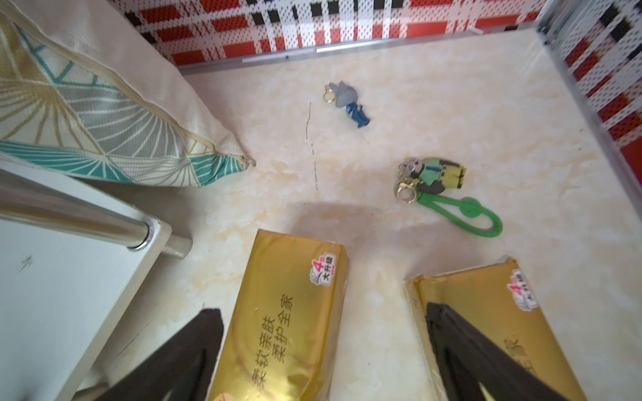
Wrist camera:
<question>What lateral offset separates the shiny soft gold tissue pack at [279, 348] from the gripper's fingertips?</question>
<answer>3.3 centimetres to the left</answer>
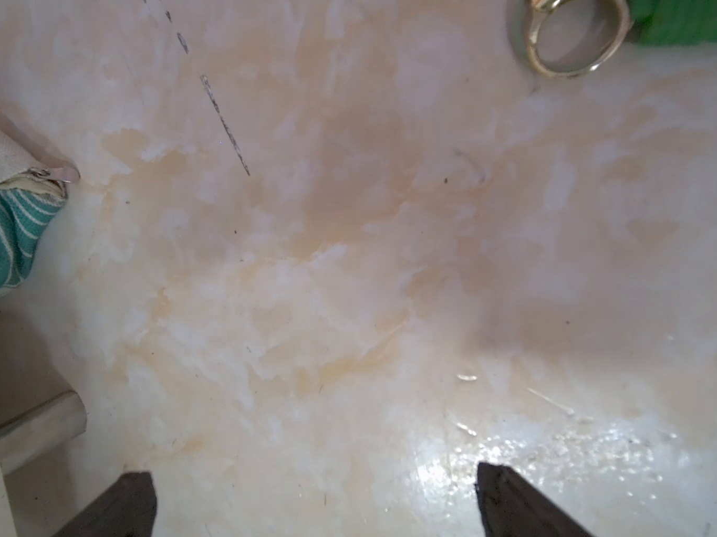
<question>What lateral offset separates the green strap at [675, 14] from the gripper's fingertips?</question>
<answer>9.0 centimetres to the right</answer>
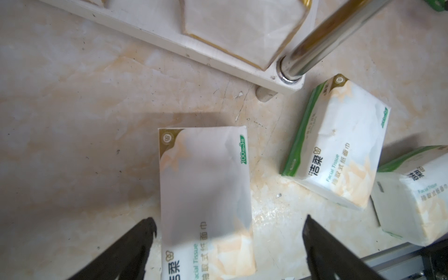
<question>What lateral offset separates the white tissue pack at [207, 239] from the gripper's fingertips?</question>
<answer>1.6 centimetres to the left</answer>
